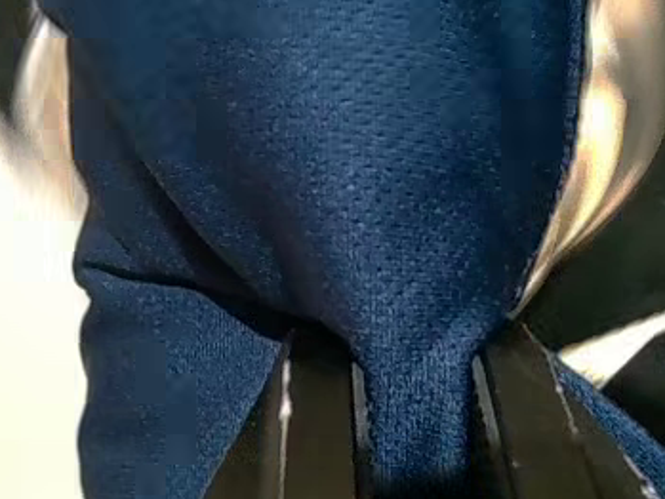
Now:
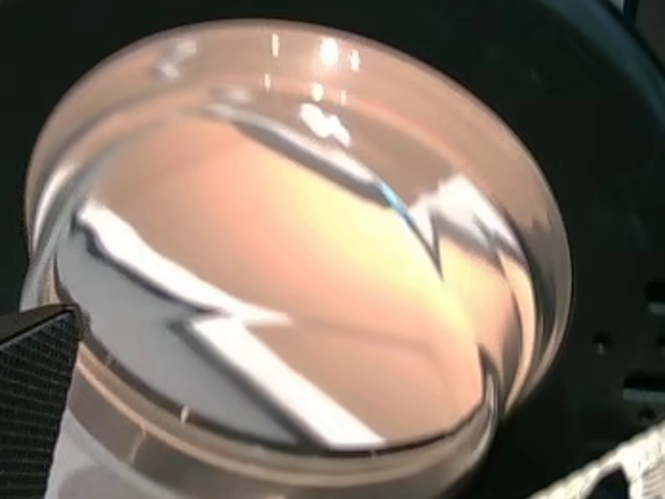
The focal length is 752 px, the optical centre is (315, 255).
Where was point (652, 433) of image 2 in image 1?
out of view
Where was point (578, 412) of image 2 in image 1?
[647, 257]
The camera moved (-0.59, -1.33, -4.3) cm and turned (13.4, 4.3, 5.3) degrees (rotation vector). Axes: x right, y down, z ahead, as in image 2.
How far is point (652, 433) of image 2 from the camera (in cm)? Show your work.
Match in image 1: out of view, so can't triangulate
Estimated depth ≈ 42.0 cm
